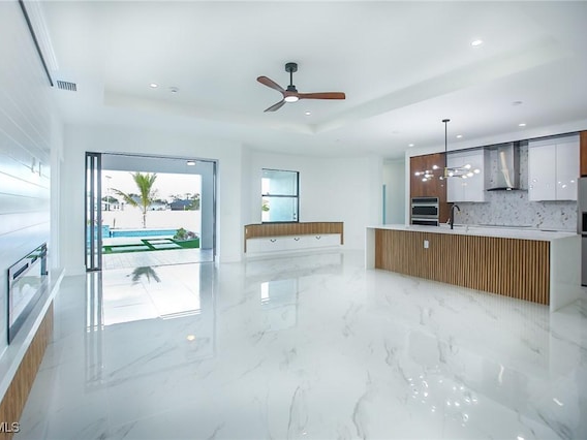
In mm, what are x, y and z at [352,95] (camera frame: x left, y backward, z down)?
(-875, -5048, -1850)

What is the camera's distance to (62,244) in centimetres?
572

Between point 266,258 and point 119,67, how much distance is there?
513 cm

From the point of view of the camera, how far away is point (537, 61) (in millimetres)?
3561

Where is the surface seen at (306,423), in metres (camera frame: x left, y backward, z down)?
(-0.07, -1.91, 1.16)

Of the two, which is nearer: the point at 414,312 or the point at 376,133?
the point at 414,312

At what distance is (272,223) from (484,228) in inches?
190

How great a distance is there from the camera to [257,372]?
8.13 ft

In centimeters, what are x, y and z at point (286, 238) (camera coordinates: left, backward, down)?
(18, -867, 47)

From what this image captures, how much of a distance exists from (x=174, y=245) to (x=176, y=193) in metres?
1.88

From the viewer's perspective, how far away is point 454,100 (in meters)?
4.56

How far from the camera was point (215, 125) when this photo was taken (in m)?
5.87

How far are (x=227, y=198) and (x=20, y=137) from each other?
5194 mm

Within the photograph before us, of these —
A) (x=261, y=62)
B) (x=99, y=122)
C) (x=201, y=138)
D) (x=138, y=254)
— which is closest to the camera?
(x=261, y=62)

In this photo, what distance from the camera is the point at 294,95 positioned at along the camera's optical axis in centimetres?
377

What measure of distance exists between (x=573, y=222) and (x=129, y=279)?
7.77 metres

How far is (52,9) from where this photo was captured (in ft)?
8.26

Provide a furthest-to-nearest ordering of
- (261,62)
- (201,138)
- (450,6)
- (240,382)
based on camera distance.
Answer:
(201,138) > (261,62) > (450,6) > (240,382)

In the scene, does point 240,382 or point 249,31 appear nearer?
point 240,382

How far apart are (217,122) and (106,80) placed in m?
1.81

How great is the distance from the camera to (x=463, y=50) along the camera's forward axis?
12.0 feet

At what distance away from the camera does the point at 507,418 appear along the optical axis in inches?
78.9

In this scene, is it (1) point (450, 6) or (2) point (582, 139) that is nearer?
(1) point (450, 6)
